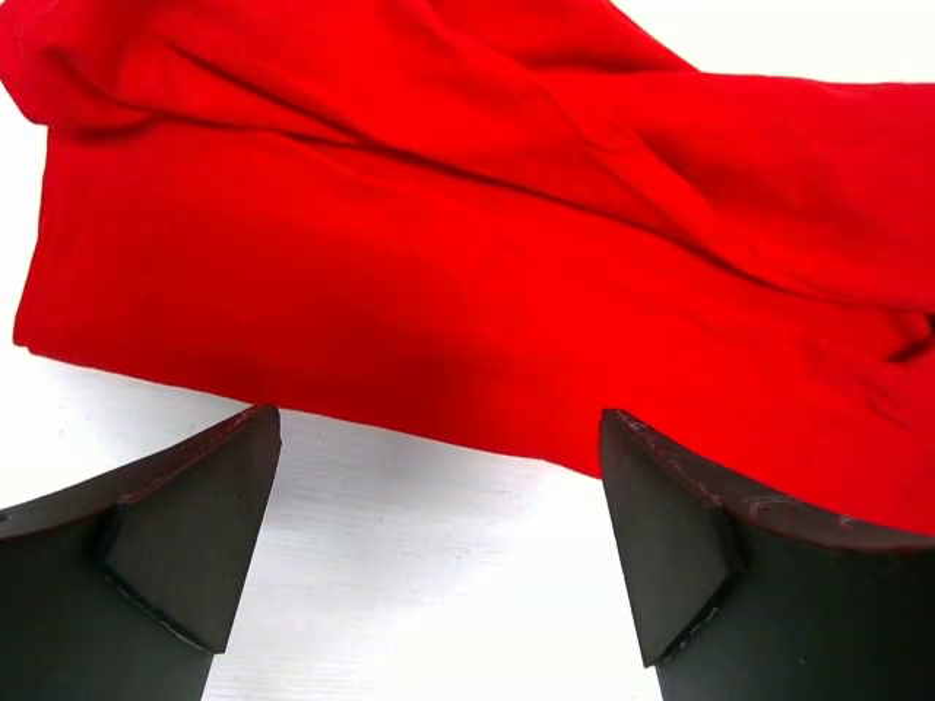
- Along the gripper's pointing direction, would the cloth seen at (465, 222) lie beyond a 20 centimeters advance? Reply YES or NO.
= NO
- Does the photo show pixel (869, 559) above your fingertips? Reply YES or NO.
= NO
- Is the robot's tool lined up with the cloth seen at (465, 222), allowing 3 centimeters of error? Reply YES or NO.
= YES
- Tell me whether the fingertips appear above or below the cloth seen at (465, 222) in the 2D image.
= below
